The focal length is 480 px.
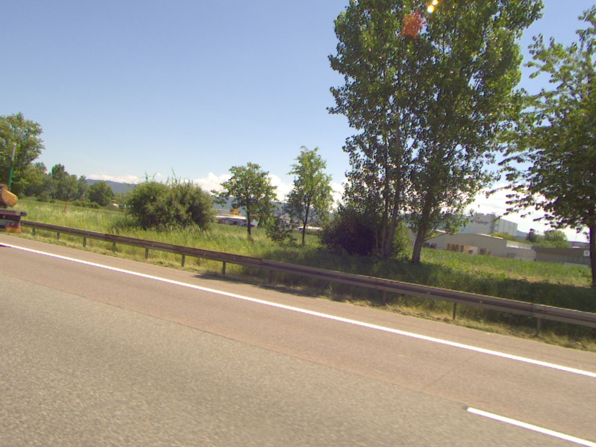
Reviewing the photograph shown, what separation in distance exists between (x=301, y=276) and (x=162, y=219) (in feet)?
40.9

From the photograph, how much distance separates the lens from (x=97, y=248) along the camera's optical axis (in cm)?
2219

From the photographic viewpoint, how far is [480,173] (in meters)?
18.3

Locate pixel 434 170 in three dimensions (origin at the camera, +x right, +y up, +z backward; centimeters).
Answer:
(493, 182, -1713)

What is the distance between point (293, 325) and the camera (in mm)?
8698

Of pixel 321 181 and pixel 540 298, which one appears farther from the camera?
pixel 321 181

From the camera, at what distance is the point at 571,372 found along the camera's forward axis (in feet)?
25.0

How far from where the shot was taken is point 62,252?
17.6 meters

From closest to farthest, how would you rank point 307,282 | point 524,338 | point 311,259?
point 524,338
point 307,282
point 311,259

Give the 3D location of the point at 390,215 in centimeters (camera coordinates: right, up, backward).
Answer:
(376, 30, -1930)

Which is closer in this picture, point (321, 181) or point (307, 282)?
point (307, 282)

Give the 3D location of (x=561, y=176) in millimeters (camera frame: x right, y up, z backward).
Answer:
(9077, 1561, -16355)

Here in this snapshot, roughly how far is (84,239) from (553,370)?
1889cm

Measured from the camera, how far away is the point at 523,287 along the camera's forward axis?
14.9 meters

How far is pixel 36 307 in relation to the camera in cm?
732

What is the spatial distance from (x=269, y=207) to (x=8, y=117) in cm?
2437

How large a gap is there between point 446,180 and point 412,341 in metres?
9.49

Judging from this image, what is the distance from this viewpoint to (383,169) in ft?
66.6

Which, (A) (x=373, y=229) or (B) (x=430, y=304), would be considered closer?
(B) (x=430, y=304)

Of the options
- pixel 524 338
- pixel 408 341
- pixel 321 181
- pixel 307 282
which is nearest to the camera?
pixel 408 341

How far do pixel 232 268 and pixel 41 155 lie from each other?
25.9 metres

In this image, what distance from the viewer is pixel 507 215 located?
53.4 ft

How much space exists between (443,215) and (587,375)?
1032cm
